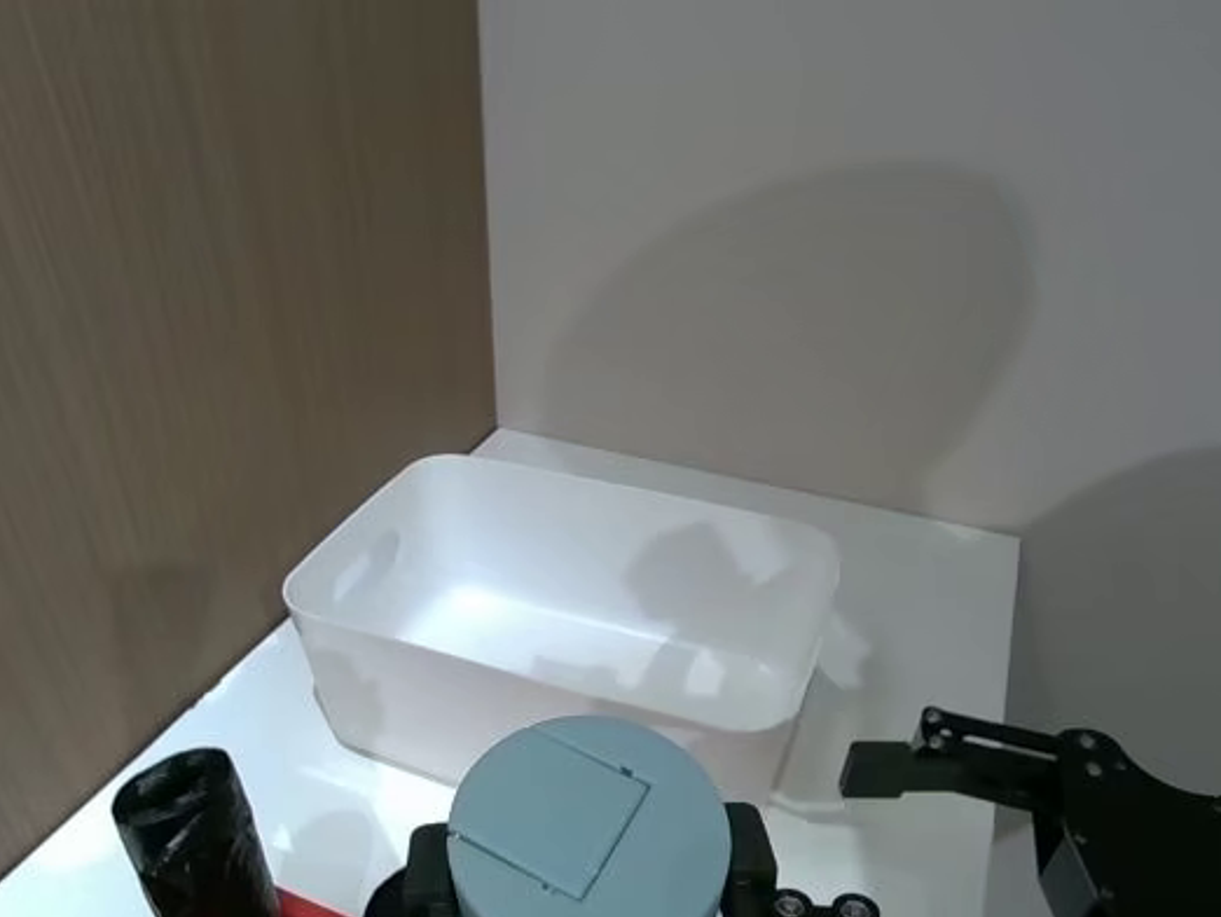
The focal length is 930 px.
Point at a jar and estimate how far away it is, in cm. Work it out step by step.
Location: (588, 847)
Endpoints: (457, 898), (728, 862)
Size in pixels = √((728 - 457)² + (898 - 862)²) = 273 px
Actual size ≈ 4.9 cm
Depth = focal length × actual size / size in pixels = 930 × 4.9 / 273 = 16.7 cm
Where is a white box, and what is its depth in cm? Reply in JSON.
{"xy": [490, 597], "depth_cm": 70.7}
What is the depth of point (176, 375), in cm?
54.7
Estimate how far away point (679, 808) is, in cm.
17.1
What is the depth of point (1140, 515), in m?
0.717
